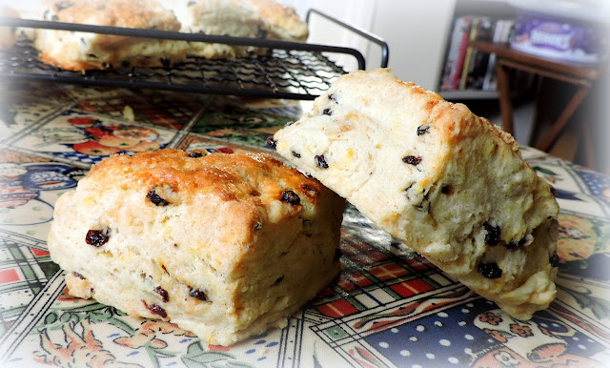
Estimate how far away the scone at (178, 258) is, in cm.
29.5
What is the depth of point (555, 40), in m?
0.912
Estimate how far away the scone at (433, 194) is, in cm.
30.2
